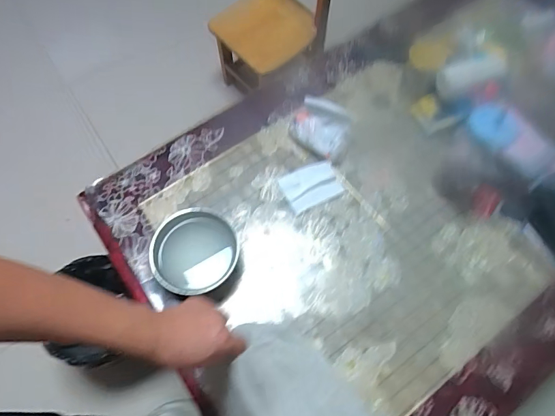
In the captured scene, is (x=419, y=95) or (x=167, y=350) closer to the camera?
(x=167, y=350)

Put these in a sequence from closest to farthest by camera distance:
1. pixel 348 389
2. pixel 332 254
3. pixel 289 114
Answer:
pixel 348 389, pixel 332 254, pixel 289 114

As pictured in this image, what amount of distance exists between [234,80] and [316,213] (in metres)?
0.94

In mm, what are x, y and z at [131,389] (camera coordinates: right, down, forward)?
(-384, 480, 1059)

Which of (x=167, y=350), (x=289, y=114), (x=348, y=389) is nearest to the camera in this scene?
(x=167, y=350)

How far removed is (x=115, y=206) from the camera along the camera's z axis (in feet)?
2.68

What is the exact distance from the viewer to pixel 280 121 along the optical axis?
2.975 feet

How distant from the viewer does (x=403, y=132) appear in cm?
90.7

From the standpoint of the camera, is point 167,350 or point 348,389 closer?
point 167,350

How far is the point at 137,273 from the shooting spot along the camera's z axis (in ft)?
2.48

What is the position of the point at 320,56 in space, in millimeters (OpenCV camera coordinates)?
(109, -387, 1029)

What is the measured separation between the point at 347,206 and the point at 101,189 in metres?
0.51

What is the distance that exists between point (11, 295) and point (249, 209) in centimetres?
52.3

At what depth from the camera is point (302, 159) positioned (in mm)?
869

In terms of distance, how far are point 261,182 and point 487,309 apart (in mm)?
499

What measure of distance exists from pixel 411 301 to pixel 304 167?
1.119ft

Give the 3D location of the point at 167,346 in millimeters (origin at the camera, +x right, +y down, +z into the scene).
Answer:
(-117, 148, 427)

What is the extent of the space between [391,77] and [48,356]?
990 millimetres

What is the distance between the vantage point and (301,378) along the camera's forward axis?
68.0cm

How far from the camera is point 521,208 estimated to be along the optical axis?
0.80 m

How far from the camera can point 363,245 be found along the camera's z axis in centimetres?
78.9

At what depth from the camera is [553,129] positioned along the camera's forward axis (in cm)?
80.9

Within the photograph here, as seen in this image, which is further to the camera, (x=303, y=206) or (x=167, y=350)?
(x=303, y=206)
